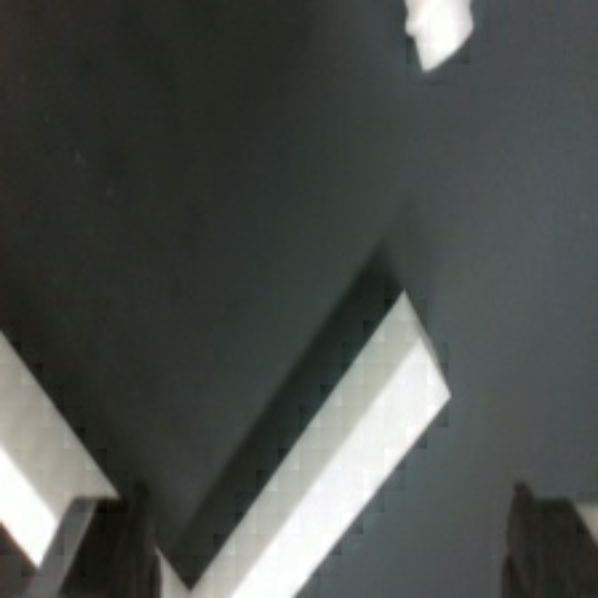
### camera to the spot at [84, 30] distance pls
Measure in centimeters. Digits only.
17.3

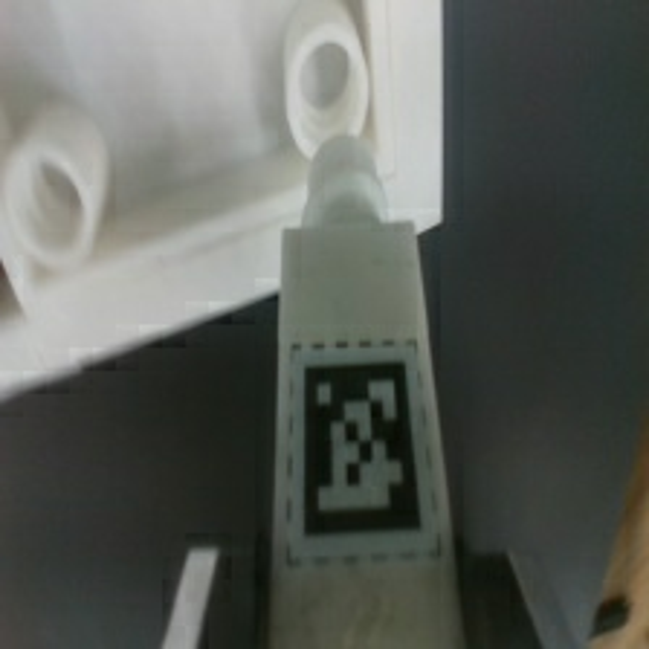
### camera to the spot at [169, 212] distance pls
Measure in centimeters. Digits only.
20.4

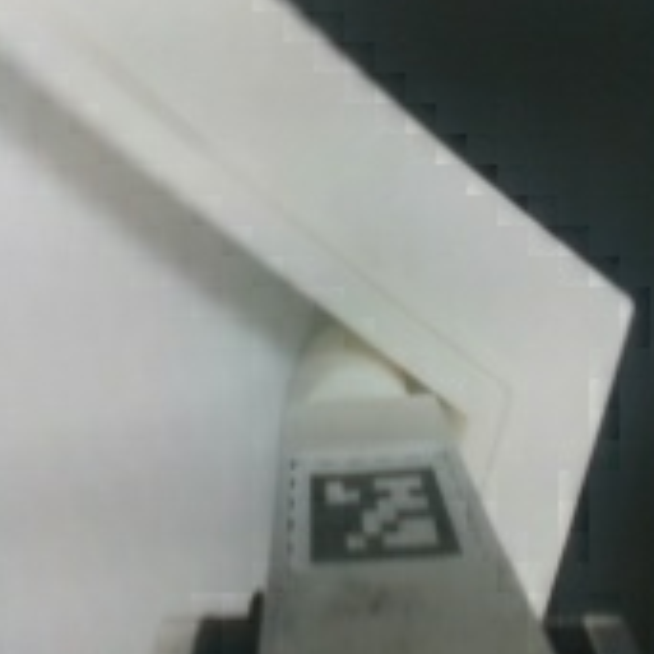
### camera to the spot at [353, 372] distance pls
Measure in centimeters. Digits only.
13.4

